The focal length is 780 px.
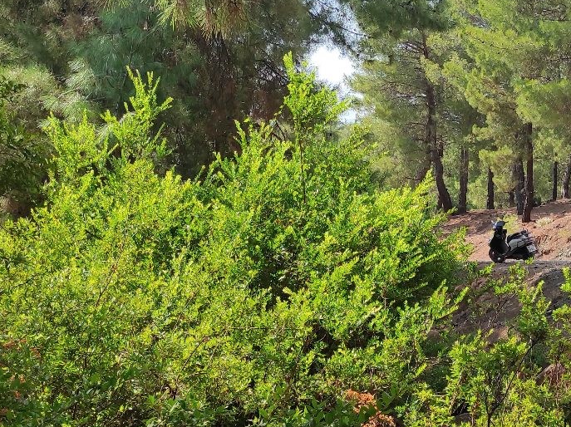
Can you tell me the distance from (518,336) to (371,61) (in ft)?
37.3

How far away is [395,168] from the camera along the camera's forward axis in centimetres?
3119

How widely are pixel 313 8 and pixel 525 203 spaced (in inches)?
607

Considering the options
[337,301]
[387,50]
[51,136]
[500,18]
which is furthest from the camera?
[500,18]

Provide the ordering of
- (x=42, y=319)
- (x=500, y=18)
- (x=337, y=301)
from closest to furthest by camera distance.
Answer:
(x=42, y=319) → (x=337, y=301) → (x=500, y=18)

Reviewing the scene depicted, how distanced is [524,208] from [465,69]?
197 inches

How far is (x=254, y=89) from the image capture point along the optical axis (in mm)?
12418

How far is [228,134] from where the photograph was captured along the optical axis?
12.0 metres

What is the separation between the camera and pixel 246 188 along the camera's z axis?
22.7ft

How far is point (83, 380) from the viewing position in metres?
3.45

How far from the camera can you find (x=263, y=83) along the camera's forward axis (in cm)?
1267

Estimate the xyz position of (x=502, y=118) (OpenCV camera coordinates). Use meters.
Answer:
(7.23, -3.17, 25.60)

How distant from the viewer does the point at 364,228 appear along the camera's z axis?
21.8 feet

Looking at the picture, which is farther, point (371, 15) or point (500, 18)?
point (500, 18)

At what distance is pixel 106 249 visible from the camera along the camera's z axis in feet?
15.8

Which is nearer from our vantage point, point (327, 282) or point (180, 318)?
point (180, 318)

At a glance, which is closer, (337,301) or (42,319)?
(42,319)

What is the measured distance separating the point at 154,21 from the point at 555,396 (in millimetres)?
9252

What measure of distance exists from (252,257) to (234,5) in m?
2.12

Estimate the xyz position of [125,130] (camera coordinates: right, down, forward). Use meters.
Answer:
(-1.30, -0.68, 6.89)

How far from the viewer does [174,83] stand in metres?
11.7

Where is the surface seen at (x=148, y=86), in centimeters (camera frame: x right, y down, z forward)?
(-169, -159, 1045)

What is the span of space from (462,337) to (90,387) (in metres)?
2.24
